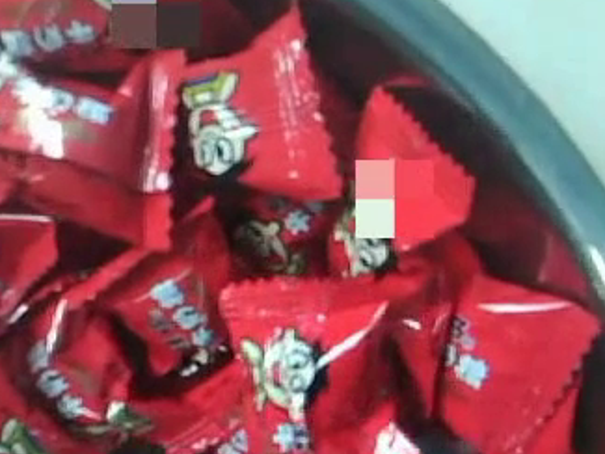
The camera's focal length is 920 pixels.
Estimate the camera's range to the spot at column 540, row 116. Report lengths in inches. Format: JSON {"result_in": 4.9}
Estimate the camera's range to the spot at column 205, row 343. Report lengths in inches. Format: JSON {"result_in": 5.8}
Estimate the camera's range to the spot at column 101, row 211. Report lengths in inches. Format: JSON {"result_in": 5.3}
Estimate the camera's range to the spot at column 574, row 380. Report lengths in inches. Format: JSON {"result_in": 5.2}
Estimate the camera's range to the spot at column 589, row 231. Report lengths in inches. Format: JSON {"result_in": 4.9}
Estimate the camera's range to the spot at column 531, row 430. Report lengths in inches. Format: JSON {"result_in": 5.4}
